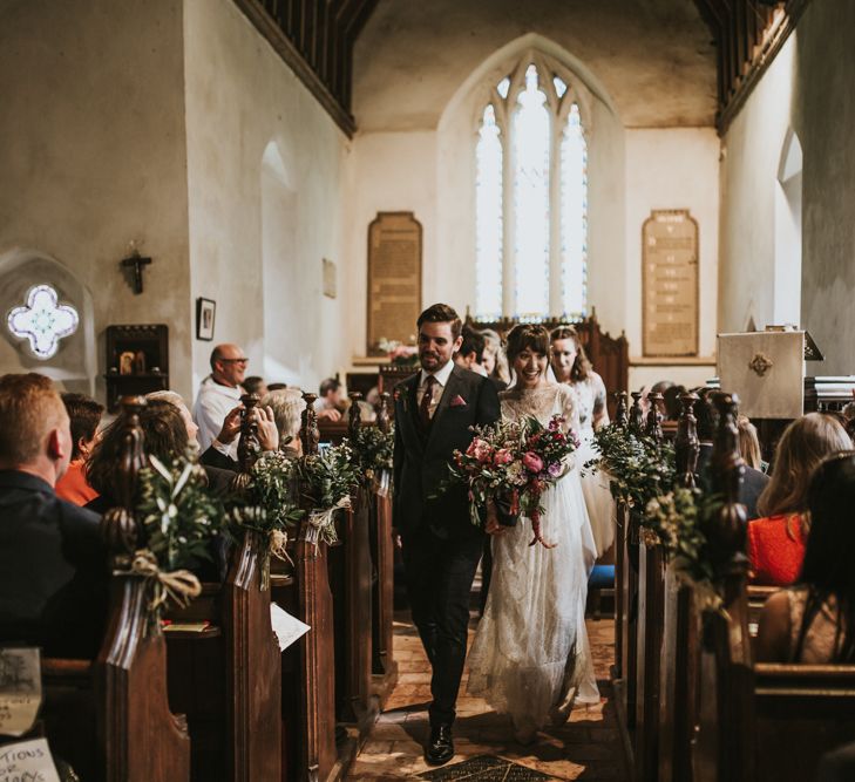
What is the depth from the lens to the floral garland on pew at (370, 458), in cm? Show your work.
Edge pixels: (370, 424), (370, 485)
Actual size across the view: about 28.7 cm
Size in pixels = 485 - 424 = 61 px
Focal length: about 990 px
Depth = focal length * actual size / size in pixels = 990 * 28.7 / 61 = 465.8 cm
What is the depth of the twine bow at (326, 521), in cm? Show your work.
Edge pixels: (349, 494), (327, 545)
Actual size across the view: about 18.7 cm
Size in pixels = sqrt((349 - 327)^2 + (545 - 494)^2) = 56 px
Depth = focal length * actual size / size in pixels = 990 * 18.7 / 56 = 330.6 cm
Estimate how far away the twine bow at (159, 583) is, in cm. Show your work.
Edge pixels: (115, 562), (192, 601)
Actual size across the view: about 17.8 cm
Size in pixels = sqrt((192 - 115)^2 + (601 - 562)^2) = 86 px
Depth = focal length * actual size / size in pixels = 990 * 17.8 / 86 = 204.9 cm
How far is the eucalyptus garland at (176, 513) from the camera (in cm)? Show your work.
Edge pixels: (182, 458), (182, 569)
Actual size across the view: about 24.3 cm
Size in pixels = 569 - 458 = 111 px
Depth = focal length * actual size / size in pixels = 990 * 24.3 / 111 = 216.7 cm
